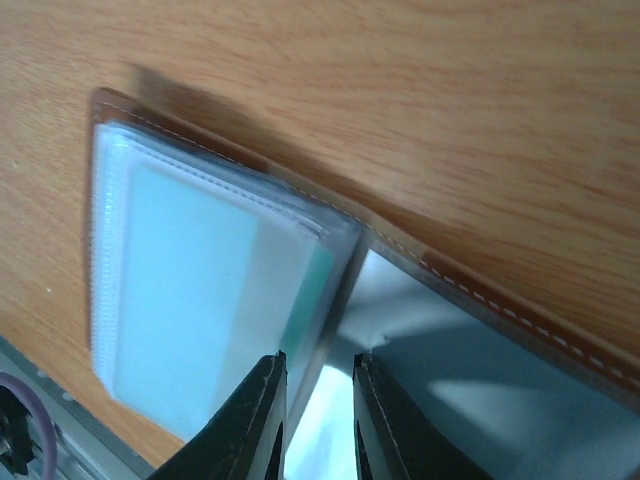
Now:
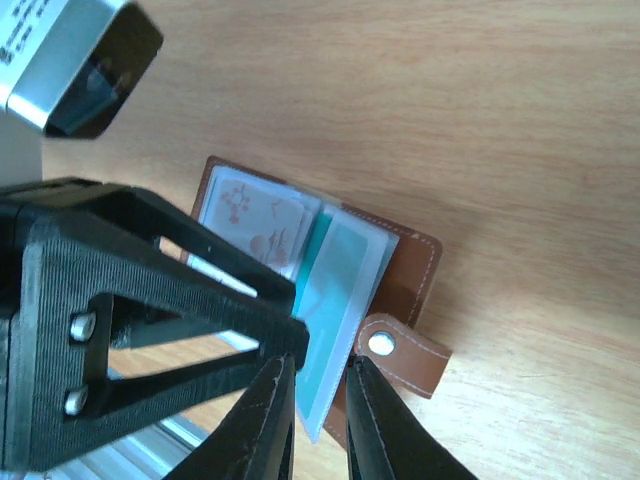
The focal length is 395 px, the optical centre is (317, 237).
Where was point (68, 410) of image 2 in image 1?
out of view
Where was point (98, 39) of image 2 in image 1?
out of view
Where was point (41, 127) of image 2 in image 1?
moved
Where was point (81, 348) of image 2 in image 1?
moved
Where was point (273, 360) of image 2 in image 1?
on the gripper
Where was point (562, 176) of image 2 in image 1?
out of view
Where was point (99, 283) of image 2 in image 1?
out of view
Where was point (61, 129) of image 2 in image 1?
moved
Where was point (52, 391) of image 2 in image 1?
out of view
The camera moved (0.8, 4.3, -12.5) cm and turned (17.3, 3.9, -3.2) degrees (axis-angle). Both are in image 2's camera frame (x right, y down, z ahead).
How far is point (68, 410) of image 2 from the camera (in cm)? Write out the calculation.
In image 1: out of view, so can't triangulate
Depth ≈ 10.0 cm
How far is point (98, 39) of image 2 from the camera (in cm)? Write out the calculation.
In image 1: out of view, so can't triangulate
Depth ≈ 9.8 cm
